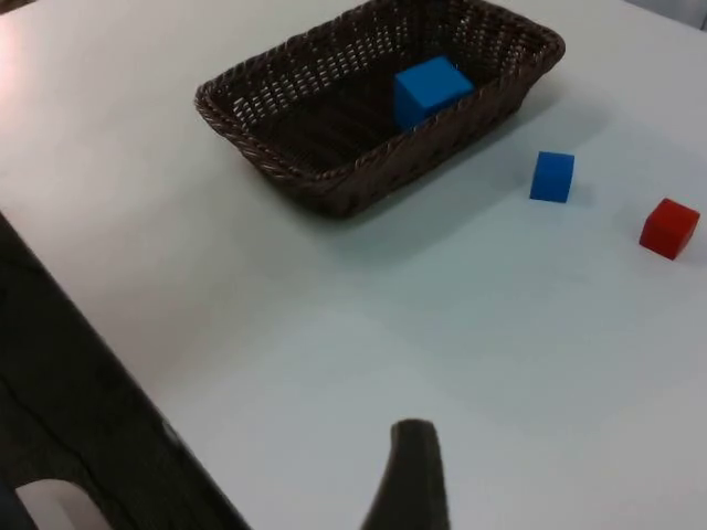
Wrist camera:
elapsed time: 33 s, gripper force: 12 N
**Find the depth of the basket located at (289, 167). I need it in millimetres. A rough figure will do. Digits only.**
501

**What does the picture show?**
A white table holds a dark brown woven basket with a blue cube in it, with a smaller blue cube and a red cube lying nearby.

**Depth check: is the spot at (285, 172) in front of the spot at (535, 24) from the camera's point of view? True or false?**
True.

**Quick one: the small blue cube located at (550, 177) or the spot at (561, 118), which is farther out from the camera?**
spot at (561, 118)

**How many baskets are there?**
There is one basket.

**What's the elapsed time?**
33 seconds

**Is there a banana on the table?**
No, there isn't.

